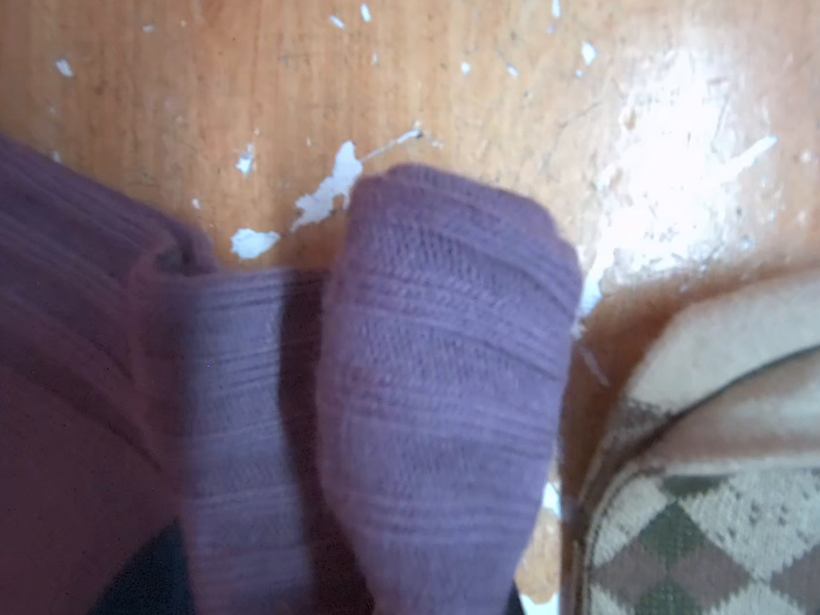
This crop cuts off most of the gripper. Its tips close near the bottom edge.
How far sideways, vertically and forward or back is the argyle sock @ (815, 397) from the tool tip?

2.6 inches right, 1.4 inches up and 0.2 inches forward in the hand's frame.

